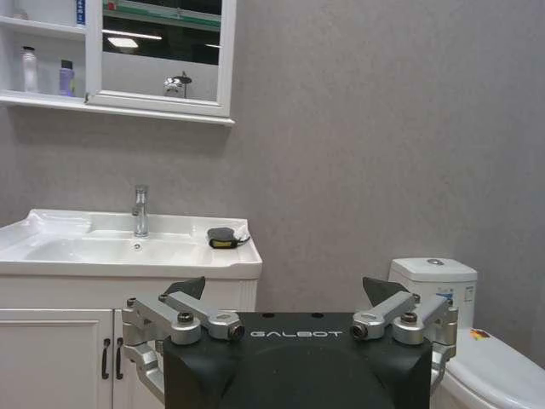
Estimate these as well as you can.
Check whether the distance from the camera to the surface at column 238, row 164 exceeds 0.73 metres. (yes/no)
Yes
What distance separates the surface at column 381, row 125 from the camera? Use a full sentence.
The surface at column 381, row 125 sits 1.40 metres from the camera.
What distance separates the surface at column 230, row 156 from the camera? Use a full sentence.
The picture puts the surface at column 230, row 156 at a depth of 1.31 metres.
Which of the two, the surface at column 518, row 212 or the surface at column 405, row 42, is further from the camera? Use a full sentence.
Between the surface at column 518, row 212 and the surface at column 405, row 42, the more distant from the lens is the surface at column 518, row 212.
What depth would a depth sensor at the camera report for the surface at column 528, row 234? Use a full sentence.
The surface at column 528, row 234 has a depth from the camera of 1.62 metres.
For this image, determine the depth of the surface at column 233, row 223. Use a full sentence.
Measured from the camera, the surface at column 233, row 223 is 1.33 metres away.
